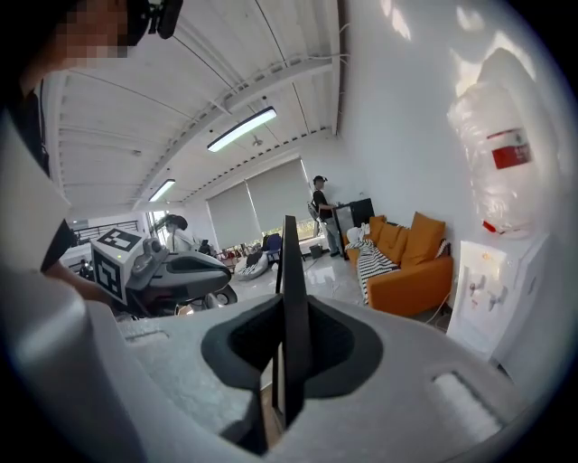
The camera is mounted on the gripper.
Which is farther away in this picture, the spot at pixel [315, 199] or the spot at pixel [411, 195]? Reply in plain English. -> The spot at pixel [315, 199] is more distant.
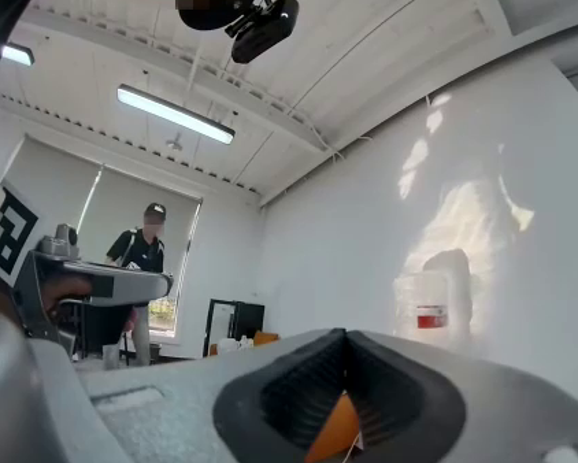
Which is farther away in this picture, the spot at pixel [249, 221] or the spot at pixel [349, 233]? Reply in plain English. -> The spot at pixel [249, 221] is more distant.
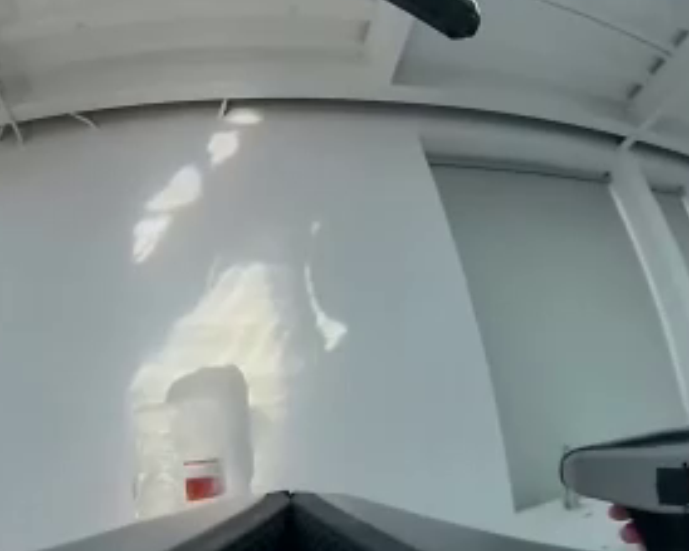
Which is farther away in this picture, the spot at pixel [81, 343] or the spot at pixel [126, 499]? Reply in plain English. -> The spot at pixel [81, 343] is more distant.
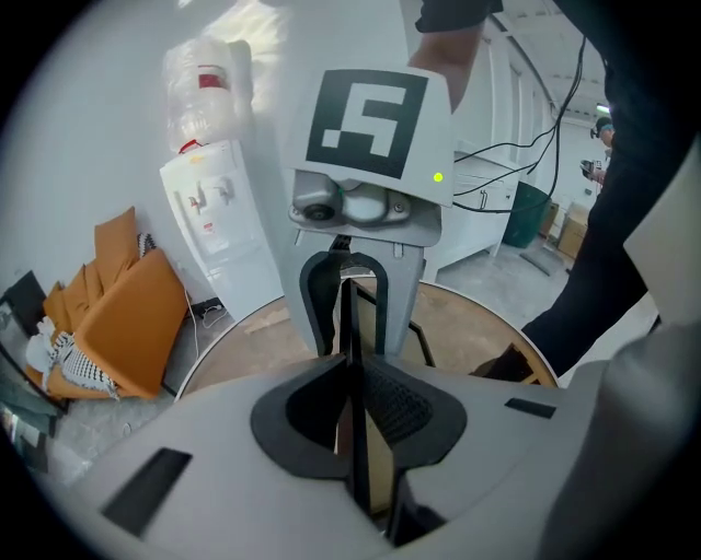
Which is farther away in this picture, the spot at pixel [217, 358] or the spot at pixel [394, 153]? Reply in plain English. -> The spot at pixel [217, 358] is more distant.
